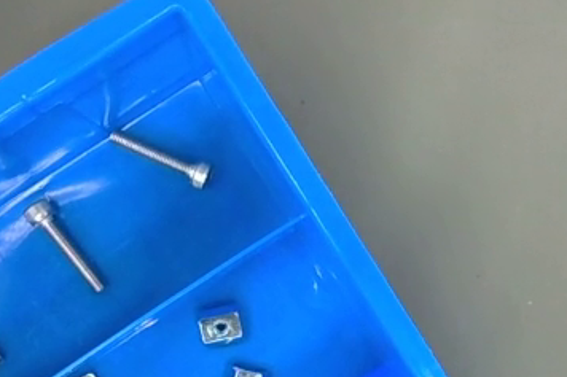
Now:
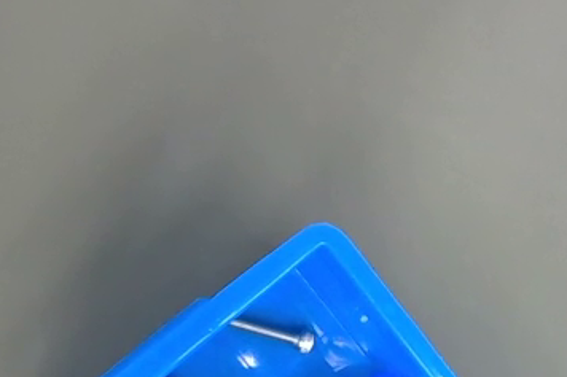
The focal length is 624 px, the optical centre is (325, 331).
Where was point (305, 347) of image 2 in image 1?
[198, 180]
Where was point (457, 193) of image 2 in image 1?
[418, 23]
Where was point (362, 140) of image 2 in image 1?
out of view
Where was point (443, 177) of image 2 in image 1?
[402, 1]
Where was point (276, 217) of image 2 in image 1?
hidden
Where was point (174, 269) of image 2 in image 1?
hidden
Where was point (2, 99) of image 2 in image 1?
out of view
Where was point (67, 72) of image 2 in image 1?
out of view
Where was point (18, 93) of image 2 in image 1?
out of view
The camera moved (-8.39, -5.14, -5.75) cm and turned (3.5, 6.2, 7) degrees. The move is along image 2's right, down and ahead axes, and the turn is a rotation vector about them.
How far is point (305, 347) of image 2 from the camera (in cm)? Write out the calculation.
In image 1: (198, 180)
Lens distortion: small
With the camera's turn undone = (198, 180) rotated by (-3.5, -6.2, -7) degrees = (112, 237)
Shift in x = 112 - 305 = -193 px
Pixels from centre = 112 - 325 = -213 px
Depth = (focal length * move right - pixels from centre * move ahead) / shift = (624 * (-8.39) - (-213) * (-5.75)) / (-193) = (-5235.36 - 1224.75) / (-193) = -6460.11 / (-193) = 33.5 cm
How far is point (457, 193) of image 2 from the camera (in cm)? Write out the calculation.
In image 1: (418, 23)
Lens distortion: small
With the camera's turn undone = (418, 23) rotated by (-3.5, -6.2, -7) degrees = (314, 66)
Shift in x = 314 - 457 = -143 px
Pixels from centre = 314 - 325 = -11 px
Depth = (focal length * move right - pixels from centre * move ahead) / shift = (624 * (-8.39) - (-11) * (-5.75)) / (-143) = (-5235.36 - 63.25) / (-143) = -5298.61 / (-143) = 37.1 cm
